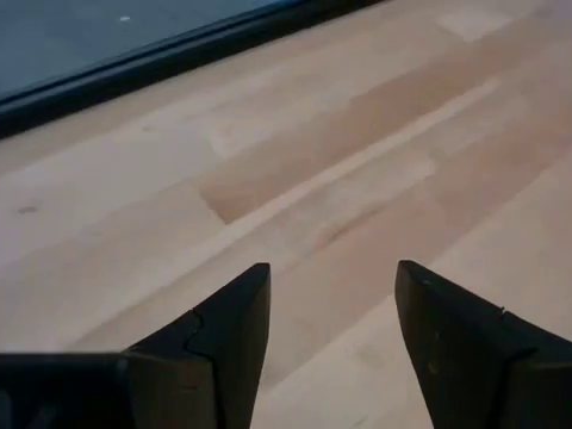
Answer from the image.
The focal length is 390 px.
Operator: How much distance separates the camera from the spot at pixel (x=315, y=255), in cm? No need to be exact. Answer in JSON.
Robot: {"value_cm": 23}
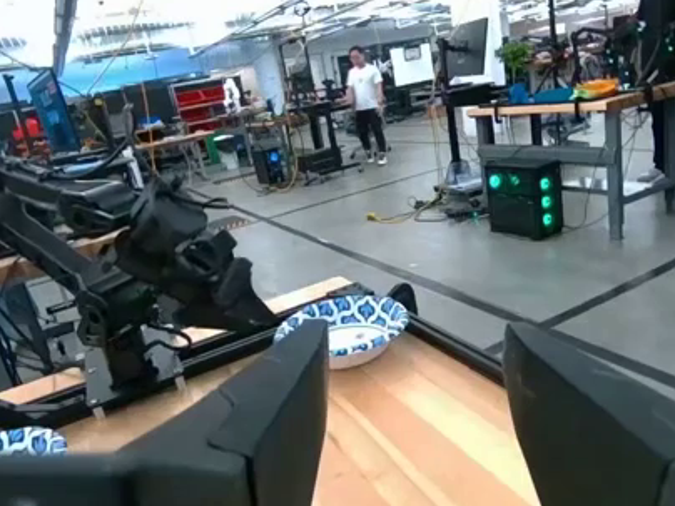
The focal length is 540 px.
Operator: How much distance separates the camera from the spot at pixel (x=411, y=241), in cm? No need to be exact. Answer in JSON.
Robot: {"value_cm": 409}
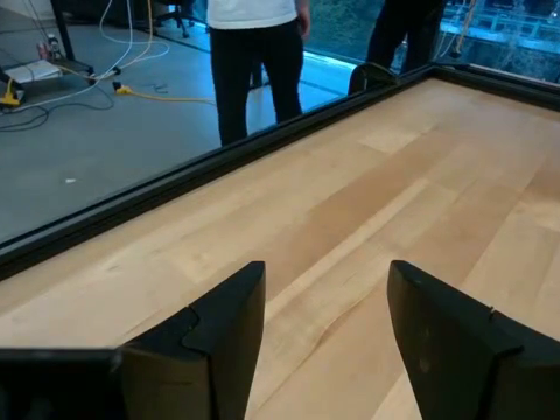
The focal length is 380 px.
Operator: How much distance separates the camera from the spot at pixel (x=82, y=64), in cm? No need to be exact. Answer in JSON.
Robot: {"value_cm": 279}
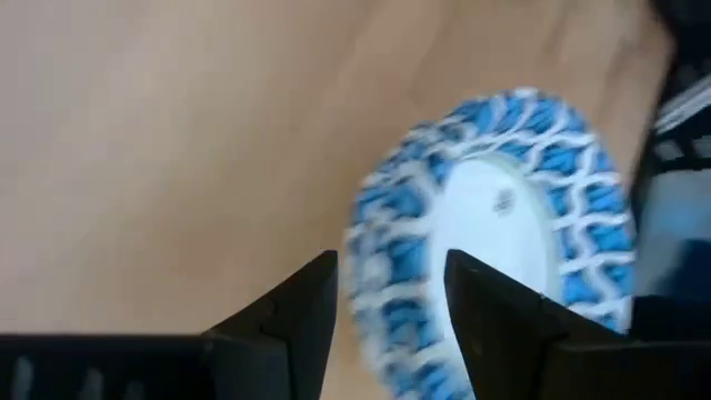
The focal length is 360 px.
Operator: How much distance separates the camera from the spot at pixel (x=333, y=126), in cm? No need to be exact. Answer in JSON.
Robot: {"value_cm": 22}
